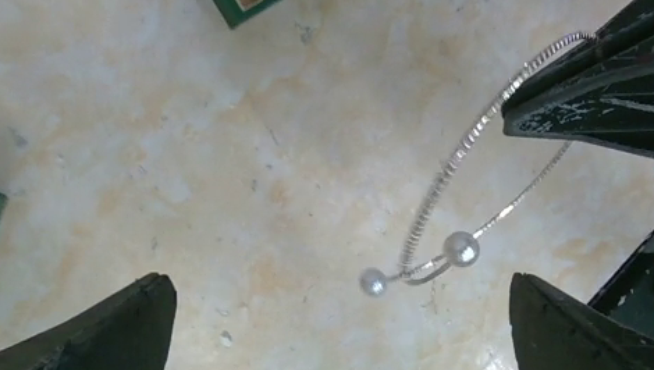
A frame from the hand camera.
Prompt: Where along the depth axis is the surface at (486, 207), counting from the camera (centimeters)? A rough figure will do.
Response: Roughly 38 centimeters from the viewpoint.

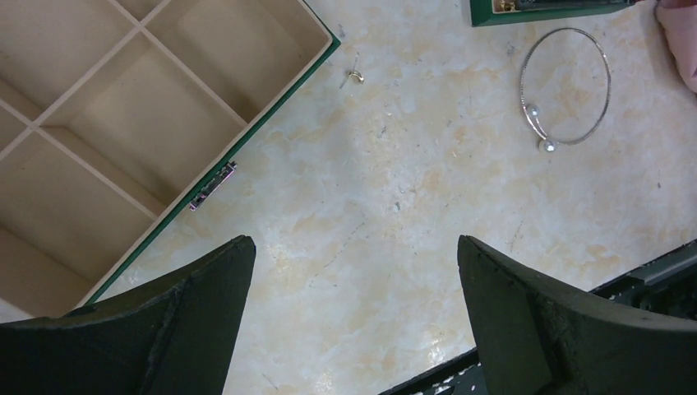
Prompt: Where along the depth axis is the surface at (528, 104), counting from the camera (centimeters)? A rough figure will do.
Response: Roughly 33 centimeters from the viewpoint.

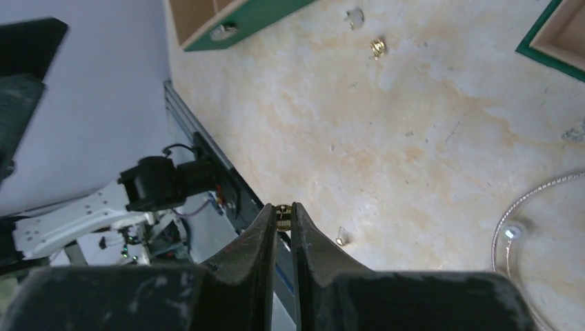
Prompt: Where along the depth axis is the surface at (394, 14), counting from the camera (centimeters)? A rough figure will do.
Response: Roughly 19 centimeters from the viewpoint.

